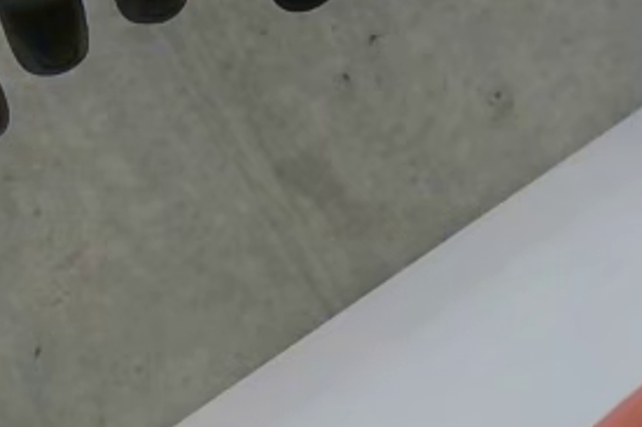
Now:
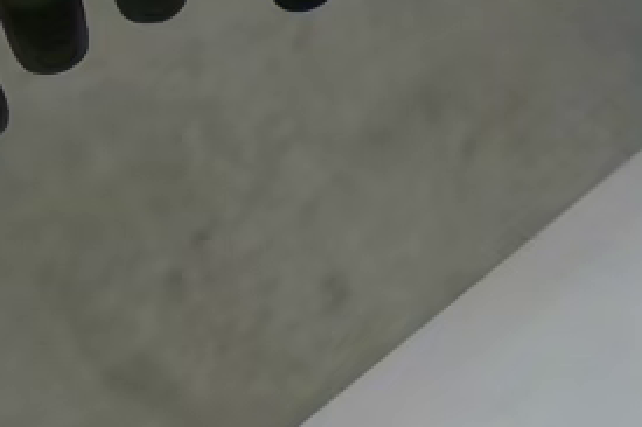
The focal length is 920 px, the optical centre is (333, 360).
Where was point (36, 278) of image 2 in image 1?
[217, 67]
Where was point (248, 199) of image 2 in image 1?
[422, 2]
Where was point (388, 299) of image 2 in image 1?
[552, 116]
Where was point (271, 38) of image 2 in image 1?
out of view
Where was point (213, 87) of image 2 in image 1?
out of view
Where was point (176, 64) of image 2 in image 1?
out of view
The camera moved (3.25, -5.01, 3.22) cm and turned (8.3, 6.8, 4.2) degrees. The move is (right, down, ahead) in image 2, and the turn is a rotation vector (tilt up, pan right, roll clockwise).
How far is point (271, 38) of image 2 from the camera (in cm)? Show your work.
Match in image 1: out of view, so can't triangulate
Depth by eye ≈ 75.5 cm
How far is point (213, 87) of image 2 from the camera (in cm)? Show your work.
Match in image 1: out of view, so can't triangulate
Depth by eye ≈ 72.6 cm
